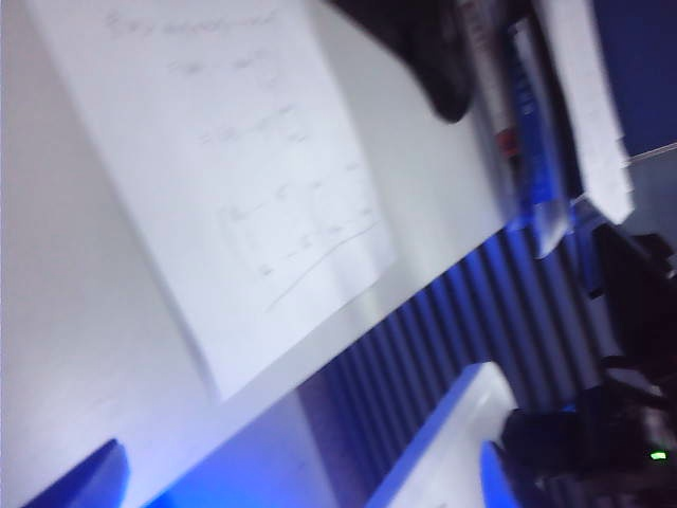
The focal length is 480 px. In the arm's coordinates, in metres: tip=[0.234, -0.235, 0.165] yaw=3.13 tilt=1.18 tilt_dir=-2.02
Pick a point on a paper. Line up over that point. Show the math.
Paper: at (209, 106)
Spot straight below the gripper: (46, 471)
Offset right in the picture: about 0.028 m
Offset up in the picture: about 0.203 m
Picture right, in the arm's axes = (cos(yaw), sin(yaw)) = (cos(3.13), sin(3.13)) = (-1.000, 0.012)
Picture up, in the arm's axes = (-sin(yaw), cos(yaw)) = (-0.012, -1.000)
Move = offset right * picture right + offset up * picture up = 0.028 * (-1.000, 0.012) + 0.203 * (-0.012, -1.000) = (-0.030, -0.203) m
Target = tip + move = (0.234, -0.235) + (-0.030, -0.203) = (0.204, -0.438) m
Distance to move = sqrt((-0.030)^2 + (-0.203)^2) = 0.205 m
Lined up to begin with (within 0.02 m)? 0.205 >= 0.02, so no
